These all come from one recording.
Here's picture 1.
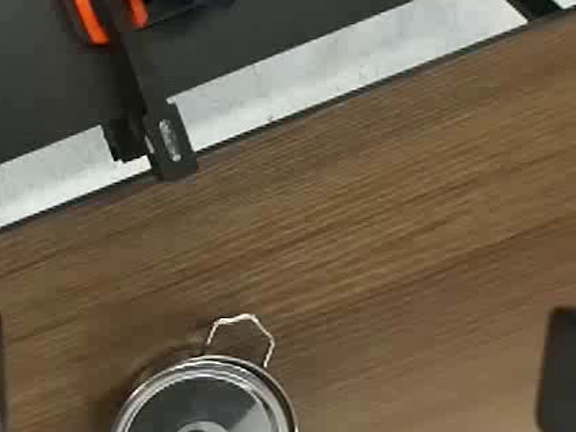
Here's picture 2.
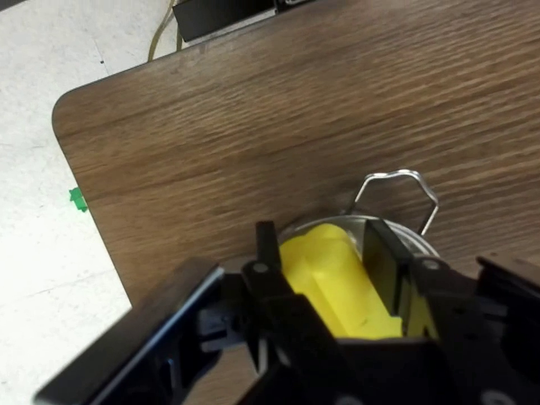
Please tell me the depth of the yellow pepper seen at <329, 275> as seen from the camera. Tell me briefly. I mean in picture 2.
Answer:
Depth: 16.1 centimeters.
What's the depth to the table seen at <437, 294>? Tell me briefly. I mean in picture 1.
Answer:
58.4 centimeters or so.
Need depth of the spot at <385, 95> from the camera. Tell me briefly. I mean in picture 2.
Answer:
Estimated at 20.5 centimeters.
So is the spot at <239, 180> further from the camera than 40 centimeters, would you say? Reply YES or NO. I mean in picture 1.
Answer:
YES.
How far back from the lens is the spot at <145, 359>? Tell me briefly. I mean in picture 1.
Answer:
The camera is 53.9 centimeters from the spot at <145, 359>.
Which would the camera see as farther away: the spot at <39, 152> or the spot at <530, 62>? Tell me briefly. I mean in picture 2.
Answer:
My answer is the spot at <39, 152>.
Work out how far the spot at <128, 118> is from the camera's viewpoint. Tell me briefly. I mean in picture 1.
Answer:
It's about 50.2 centimeters away.
